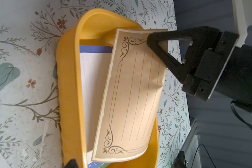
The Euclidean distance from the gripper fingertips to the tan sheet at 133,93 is thirteen centimetres.
